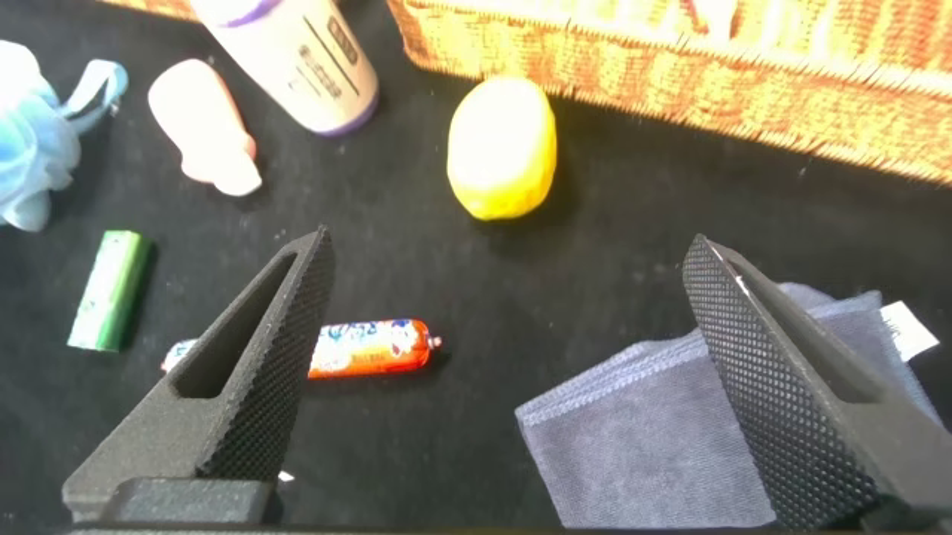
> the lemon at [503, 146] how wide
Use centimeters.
~5.9 centimeters
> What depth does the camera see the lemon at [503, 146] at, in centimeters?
~25.0 centimeters
